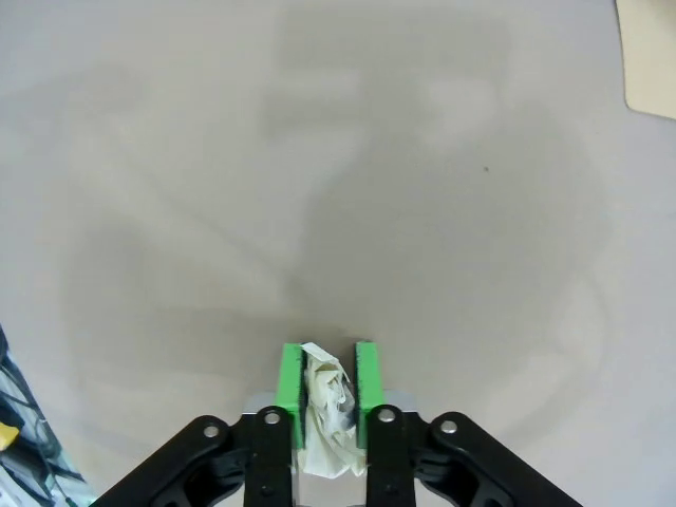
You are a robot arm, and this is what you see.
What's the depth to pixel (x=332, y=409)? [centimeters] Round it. About 13 centimeters from the camera.
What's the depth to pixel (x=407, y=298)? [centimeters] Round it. About 14 centimeters from the camera.
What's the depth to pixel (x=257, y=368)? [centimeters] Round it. About 16 centimeters from the camera.
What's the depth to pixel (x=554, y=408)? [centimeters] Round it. About 16 centimeters from the camera.
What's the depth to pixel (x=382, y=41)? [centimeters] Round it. About 11 centimeters from the camera.
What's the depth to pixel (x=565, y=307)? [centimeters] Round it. About 14 centimeters from the camera.
